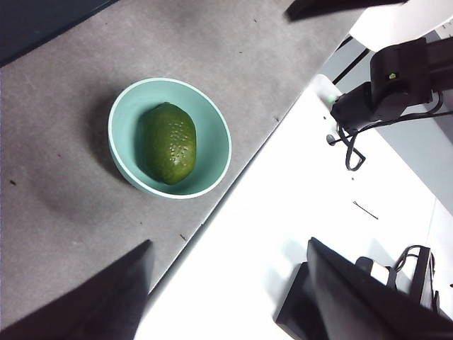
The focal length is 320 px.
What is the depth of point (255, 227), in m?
0.382
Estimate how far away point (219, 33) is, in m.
0.447
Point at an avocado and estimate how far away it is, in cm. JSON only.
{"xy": [165, 144], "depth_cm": 29.7}
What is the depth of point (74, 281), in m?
0.271
